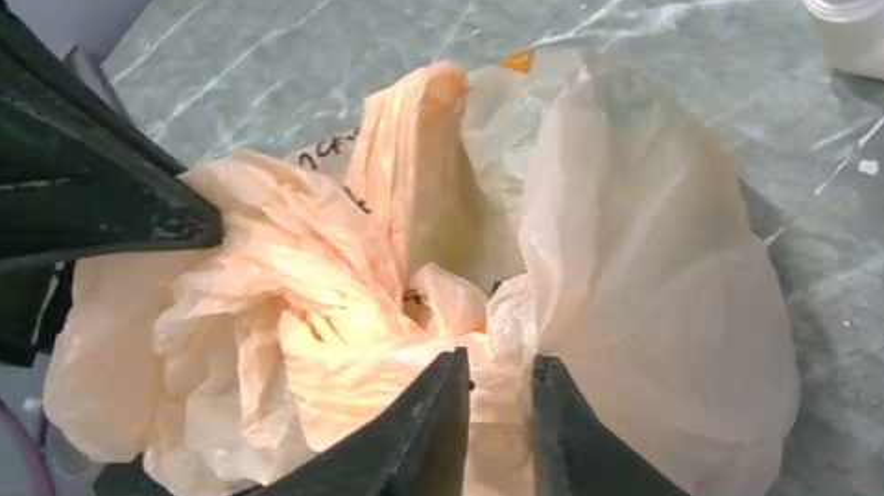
Input: How far sideways must you move the gripper to be aligned with the plastic bag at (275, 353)? (Unit: inches) Number only. Positive means right.
Output: -2.5
Input: How much does the wrist need to advance for the fingertips to be even with the plastic bag? (Unit: inches) Number only.
Output: 1.7
